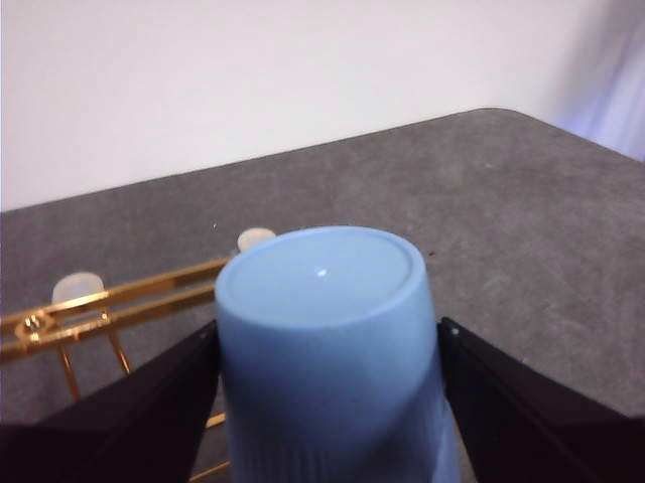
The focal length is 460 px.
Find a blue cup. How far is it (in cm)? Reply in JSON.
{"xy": [335, 397], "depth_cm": 10.0}
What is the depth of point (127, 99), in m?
0.523
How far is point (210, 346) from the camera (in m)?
0.117
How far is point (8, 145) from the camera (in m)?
0.496
